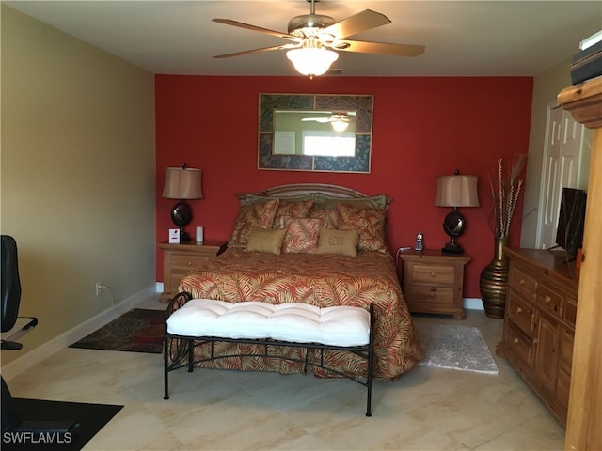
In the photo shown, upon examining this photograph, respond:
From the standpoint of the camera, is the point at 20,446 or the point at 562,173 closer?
the point at 20,446

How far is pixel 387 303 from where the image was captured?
3064 millimetres

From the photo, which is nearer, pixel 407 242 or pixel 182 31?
pixel 182 31

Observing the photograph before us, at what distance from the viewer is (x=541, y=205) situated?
4379 mm

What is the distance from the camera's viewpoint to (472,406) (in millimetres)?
2840

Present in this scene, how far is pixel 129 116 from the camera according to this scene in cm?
457

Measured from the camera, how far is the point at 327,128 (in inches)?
193

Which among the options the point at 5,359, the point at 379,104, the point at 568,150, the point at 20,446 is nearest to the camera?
the point at 20,446

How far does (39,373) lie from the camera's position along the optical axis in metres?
3.13

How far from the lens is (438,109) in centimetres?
482

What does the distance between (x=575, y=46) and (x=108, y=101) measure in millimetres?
3869

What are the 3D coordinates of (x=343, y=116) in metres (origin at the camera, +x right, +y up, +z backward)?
(0.45, 1.16, -4.89)

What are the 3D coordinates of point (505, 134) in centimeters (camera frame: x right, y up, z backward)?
(212, 94, -477)

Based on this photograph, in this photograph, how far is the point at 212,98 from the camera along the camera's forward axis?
508cm

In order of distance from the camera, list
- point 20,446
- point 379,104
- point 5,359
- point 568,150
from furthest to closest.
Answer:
point 379,104
point 568,150
point 5,359
point 20,446

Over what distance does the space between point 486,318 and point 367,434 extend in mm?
2623

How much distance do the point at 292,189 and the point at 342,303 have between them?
84.3 inches

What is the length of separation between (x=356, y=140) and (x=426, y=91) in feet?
2.89

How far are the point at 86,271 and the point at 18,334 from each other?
5.29 feet

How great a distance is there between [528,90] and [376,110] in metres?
1.52

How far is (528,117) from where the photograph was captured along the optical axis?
15.5 ft

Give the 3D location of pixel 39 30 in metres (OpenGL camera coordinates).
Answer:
(-1.84, 1.38, -3.25)
